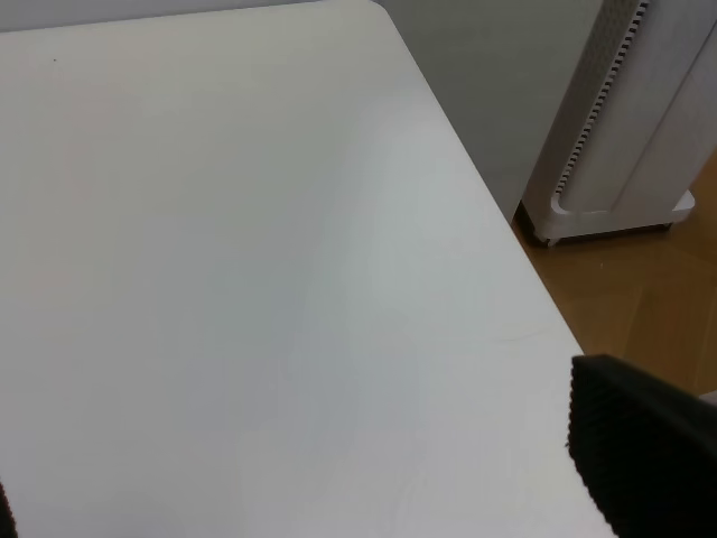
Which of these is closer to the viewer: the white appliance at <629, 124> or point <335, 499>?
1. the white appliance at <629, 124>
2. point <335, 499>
2

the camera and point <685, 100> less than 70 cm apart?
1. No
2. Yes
1

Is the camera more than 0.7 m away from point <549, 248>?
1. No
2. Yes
2

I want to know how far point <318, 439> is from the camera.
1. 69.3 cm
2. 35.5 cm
2

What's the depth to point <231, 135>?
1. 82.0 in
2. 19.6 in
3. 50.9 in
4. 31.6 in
2

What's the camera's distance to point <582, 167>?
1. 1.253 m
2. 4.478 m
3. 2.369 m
1

